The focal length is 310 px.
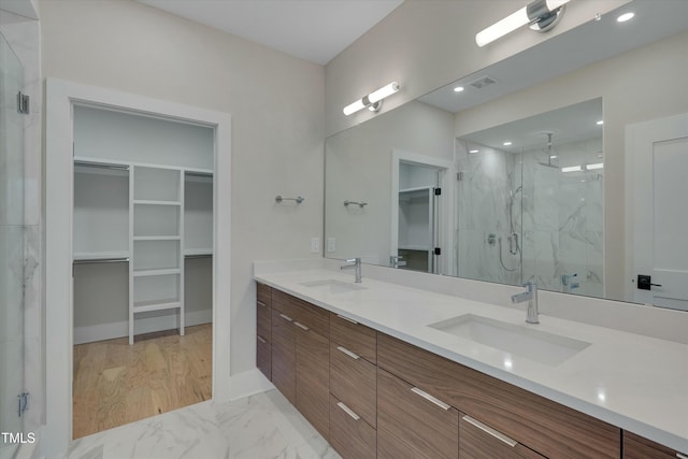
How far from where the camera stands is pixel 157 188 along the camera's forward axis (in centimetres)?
359

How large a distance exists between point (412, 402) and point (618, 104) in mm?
1281

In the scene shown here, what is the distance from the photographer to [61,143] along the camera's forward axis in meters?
1.72

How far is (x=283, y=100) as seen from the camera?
2.51 metres

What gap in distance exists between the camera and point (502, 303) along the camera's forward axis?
1.45 metres

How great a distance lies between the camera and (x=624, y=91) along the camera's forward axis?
1.11 meters

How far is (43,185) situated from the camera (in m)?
1.68

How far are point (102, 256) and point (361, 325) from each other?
308 centimetres

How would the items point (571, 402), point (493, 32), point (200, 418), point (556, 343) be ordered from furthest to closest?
1. point (200, 418)
2. point (493, 32)
3. point (556, 343)
4. point (571, 402)

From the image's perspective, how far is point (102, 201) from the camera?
10.9 feet

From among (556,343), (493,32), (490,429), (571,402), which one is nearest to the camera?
(571,402)

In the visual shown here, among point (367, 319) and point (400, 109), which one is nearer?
point (367, 319)

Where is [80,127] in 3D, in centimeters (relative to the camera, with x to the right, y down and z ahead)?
(-269, -104, 321)

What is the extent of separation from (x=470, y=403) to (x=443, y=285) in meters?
0.87

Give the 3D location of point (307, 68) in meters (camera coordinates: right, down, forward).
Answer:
(-0.30, -1.36, 2.66)

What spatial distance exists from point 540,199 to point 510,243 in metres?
0.23

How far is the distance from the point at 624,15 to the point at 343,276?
192 cm

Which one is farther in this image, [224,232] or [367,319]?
[224,232]

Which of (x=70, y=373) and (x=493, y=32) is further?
(x=70, y=373)

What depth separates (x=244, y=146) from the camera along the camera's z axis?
2326 mm

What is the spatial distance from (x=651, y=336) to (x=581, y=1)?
125cm

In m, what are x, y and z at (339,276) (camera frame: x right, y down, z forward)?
(-0.04, 0.35, 2.32)

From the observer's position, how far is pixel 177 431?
1.90 metres
